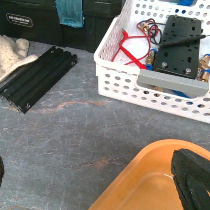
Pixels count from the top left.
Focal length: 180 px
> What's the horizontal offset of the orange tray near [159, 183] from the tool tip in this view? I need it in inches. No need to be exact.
Right 4 inches.
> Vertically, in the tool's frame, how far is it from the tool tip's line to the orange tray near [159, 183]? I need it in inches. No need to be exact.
Down 4 inches.
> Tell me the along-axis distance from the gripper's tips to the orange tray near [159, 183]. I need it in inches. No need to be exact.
3 inches.
